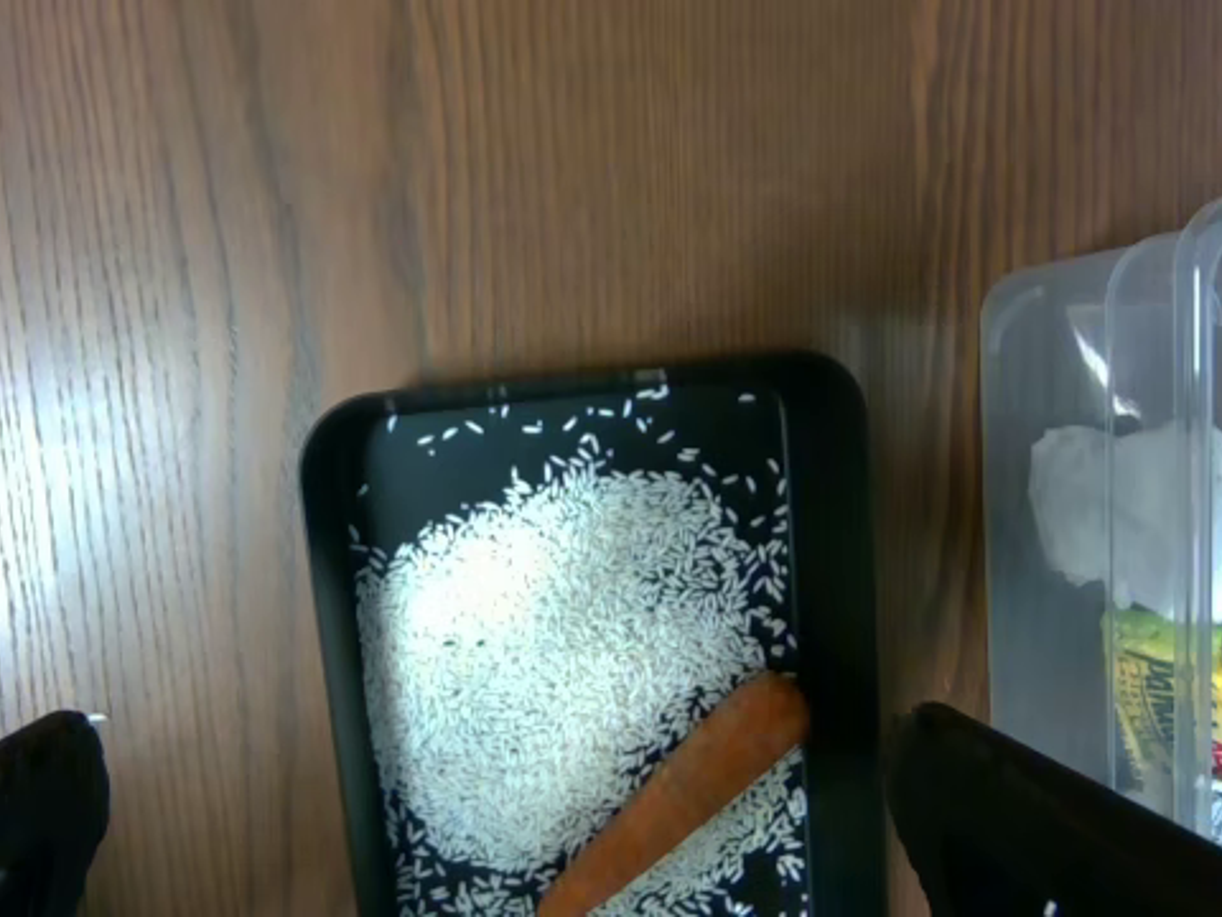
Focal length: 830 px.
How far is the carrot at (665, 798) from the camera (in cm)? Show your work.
True size ~ 2.4 cm
Opposite edges: (649, 778), (693, 831)
Apparent size = sqrt((693 - 649)**2 + (831 - 778)**2) = 69 px
Depth = focal length * true size / apparent size = 830 * 2.4 / 69 = 28.9 cm
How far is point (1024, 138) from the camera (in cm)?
31.2
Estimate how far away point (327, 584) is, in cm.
29.5
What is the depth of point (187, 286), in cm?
28.5
